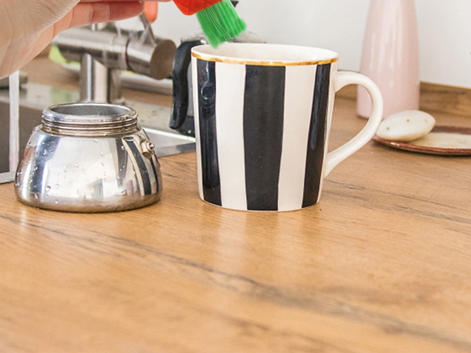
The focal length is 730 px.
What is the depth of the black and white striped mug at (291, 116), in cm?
58.7
